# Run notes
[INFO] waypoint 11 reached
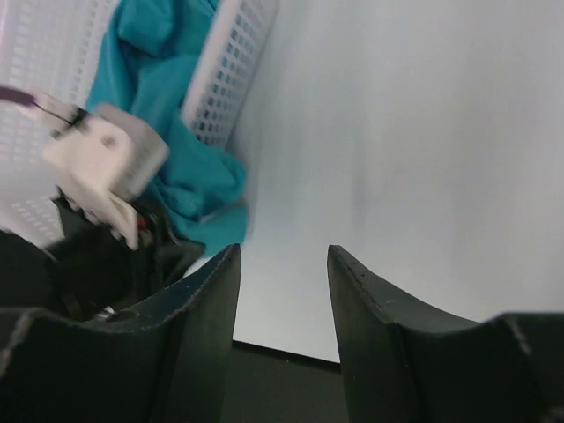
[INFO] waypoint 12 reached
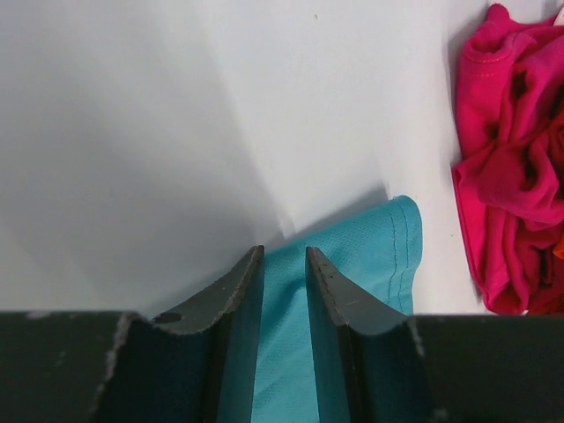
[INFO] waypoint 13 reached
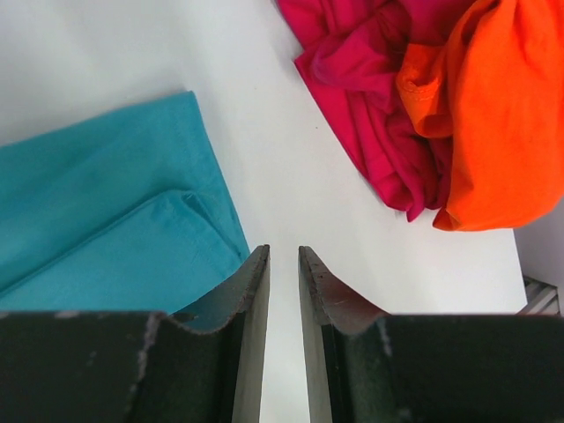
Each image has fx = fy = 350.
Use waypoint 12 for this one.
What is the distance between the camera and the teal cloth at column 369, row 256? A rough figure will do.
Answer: roughly 7 inches
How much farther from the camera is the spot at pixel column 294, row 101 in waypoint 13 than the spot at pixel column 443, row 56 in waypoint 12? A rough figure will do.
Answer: 3 inches
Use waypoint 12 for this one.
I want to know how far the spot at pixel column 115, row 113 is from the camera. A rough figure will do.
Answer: roughly 4 inches
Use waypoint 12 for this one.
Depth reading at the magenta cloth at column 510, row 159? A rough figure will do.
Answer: roughly 8 inches
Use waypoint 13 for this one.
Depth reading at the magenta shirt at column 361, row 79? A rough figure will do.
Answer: roughly 9 inches
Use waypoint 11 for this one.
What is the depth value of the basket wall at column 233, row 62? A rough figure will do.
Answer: roughly 12 inches
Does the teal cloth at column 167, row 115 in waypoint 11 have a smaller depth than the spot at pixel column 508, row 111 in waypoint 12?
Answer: no
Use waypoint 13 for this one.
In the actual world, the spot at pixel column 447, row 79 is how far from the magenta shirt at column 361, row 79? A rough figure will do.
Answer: roughly 2 inches
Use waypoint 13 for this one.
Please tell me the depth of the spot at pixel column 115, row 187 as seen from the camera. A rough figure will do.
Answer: roughly 9 inches
